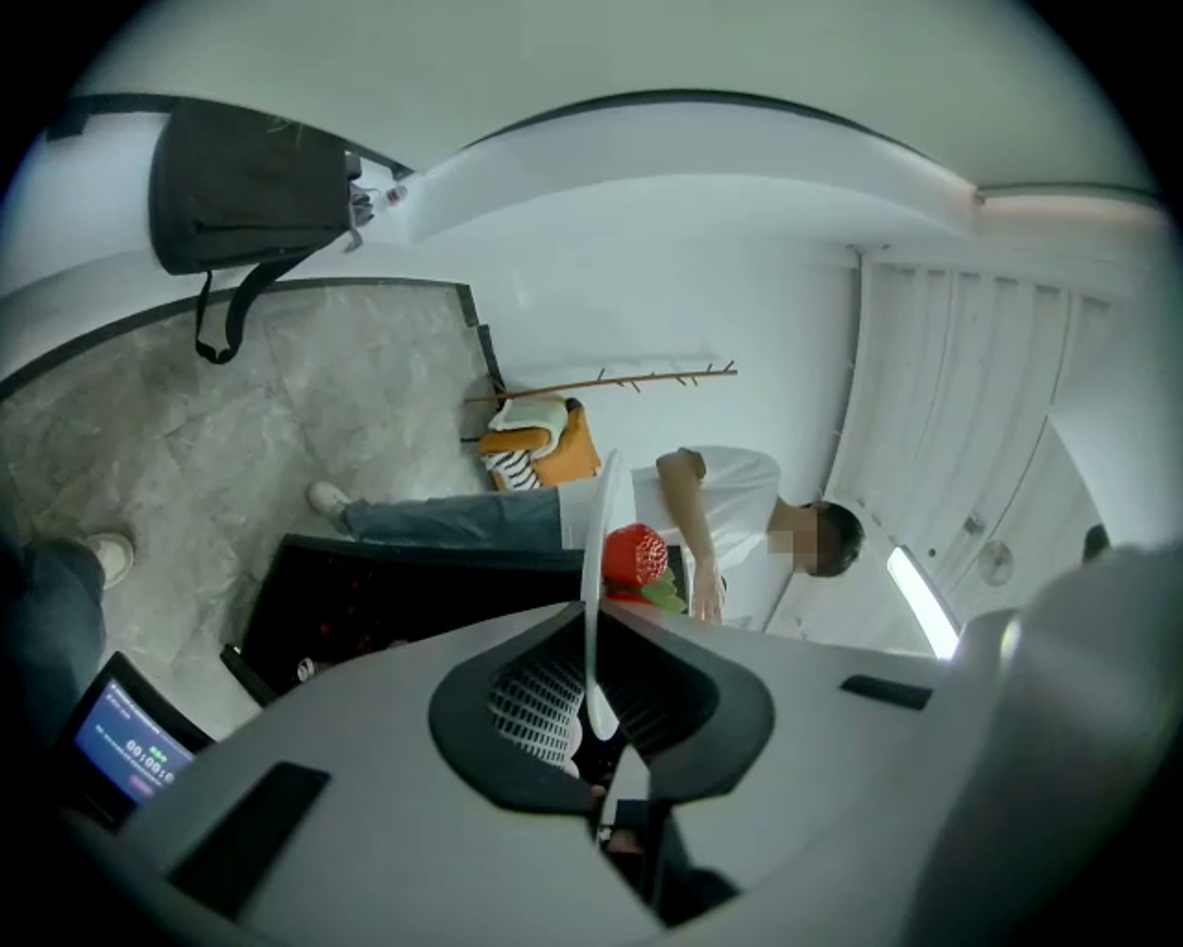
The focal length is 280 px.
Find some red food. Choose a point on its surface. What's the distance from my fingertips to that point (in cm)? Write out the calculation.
Where the fingertips would meet: at (608, 596), depth ≈ 11.0 cm
Red food: at (634, 550), depth ≈ 12.6 cm
Ahead = object depth − fingertip depth = 12.6 − 11.0 = 1.6 cm
Right of the fingertips ≈ 1.3 cm
Down from the fingertips ≈ -1.5 cm
Distance = √(ahead² + right² + down²) = √(1.6² + 1.3² + (-1.5)²) = 2.5 cm
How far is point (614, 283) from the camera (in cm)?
148.2
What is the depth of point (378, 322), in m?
0.941
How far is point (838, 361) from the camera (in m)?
1.494
